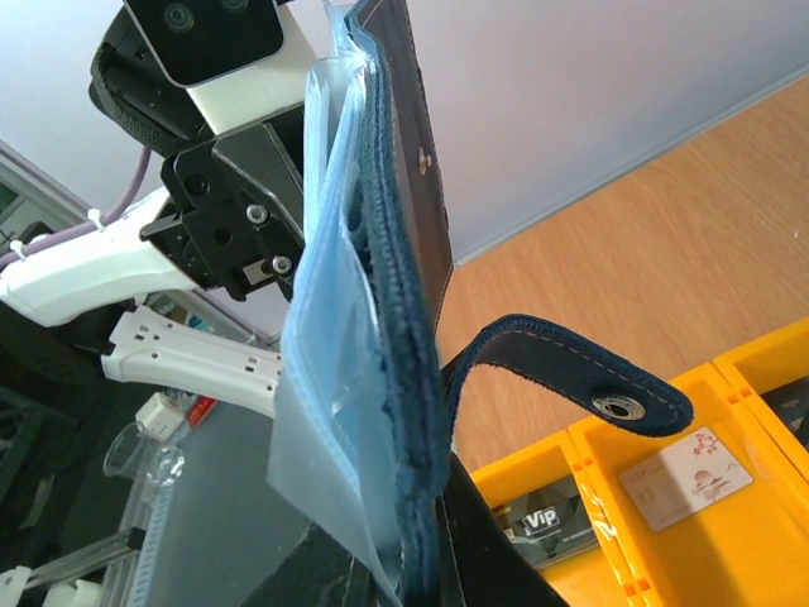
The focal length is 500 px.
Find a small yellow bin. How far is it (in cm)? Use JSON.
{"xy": [737, 553], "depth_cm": 35.6}
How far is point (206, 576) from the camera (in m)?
0.643
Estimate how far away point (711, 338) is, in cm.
46.0
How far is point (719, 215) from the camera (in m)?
0.530
